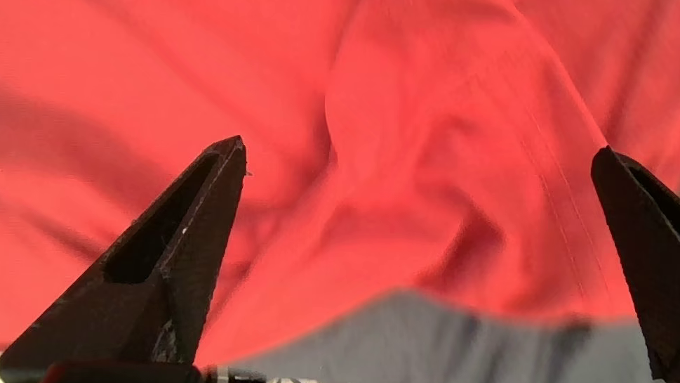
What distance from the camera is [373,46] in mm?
140

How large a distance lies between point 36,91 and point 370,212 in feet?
0.378

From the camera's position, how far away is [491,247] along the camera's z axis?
15.7 centimetres

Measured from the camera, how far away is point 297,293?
17.1cm

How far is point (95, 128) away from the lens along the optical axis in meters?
0.158

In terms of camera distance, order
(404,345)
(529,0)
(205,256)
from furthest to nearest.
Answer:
(404,345), (529,0), (205,256)

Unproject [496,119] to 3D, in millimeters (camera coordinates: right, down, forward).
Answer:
(51, -24, 143)

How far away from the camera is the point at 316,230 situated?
0.159 m

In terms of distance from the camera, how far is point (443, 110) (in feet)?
0.468

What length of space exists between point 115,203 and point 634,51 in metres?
0.182

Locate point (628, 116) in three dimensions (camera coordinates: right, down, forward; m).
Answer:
(0.094, -0.024, 0.138)

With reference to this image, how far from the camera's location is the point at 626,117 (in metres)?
0.138

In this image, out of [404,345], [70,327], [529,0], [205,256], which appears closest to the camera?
[70,327]

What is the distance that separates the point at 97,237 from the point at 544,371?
19.6 centimetres

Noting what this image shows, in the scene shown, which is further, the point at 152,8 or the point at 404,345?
the point at 404,345

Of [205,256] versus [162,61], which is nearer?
[205,256]

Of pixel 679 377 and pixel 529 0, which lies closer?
pixel 679 377

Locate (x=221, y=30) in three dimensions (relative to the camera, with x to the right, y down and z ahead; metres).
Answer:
(-0.036, -0.050, 0.142)

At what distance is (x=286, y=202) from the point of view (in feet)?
0.543

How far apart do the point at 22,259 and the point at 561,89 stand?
0.201m

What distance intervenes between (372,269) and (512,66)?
8.2 cm

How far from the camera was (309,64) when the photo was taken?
144 mm
